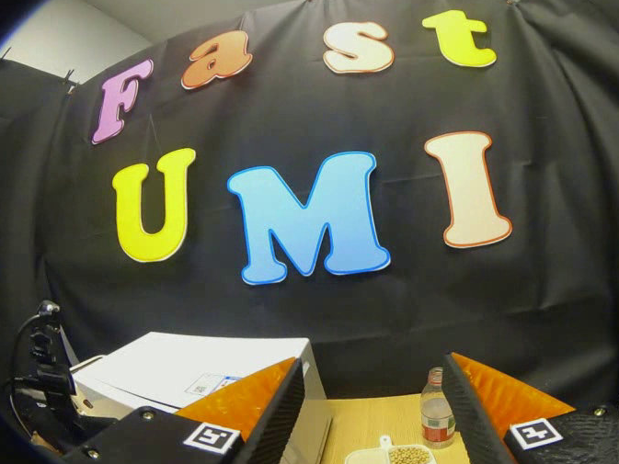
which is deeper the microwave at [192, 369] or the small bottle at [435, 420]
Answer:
microwave
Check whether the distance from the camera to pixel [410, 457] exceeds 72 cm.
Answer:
no
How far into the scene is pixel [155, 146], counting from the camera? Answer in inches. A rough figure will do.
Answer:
28
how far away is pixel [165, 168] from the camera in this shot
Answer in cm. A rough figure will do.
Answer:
70
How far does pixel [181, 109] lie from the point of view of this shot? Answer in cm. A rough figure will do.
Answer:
71
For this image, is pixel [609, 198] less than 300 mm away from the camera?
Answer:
no
